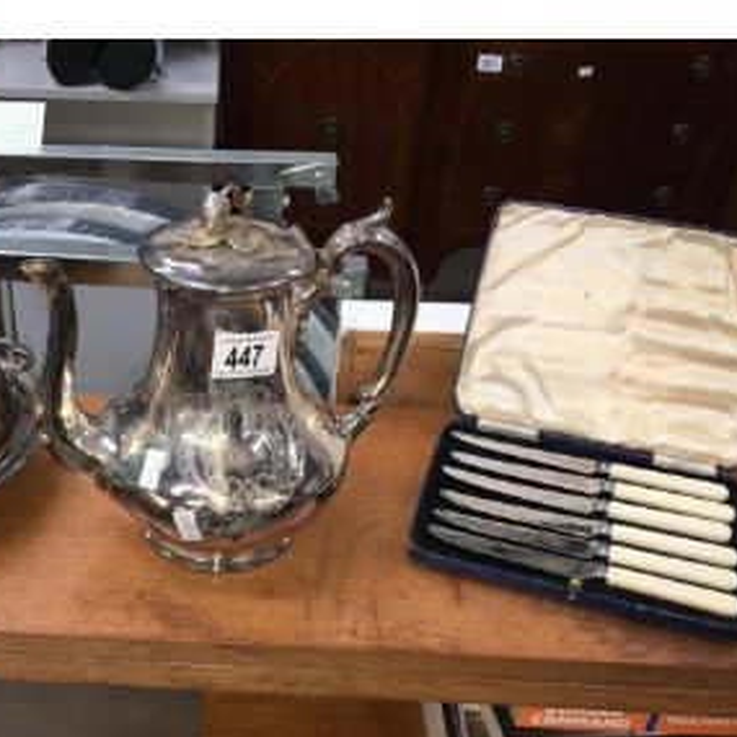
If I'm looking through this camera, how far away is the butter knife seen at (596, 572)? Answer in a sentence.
The butter knife seen at (596, 572) is at a depth of 0.797 m.
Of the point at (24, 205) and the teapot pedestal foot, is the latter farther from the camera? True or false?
false
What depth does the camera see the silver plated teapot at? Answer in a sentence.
The camera sees the silver plated teapot at a depth of 0.752 m.
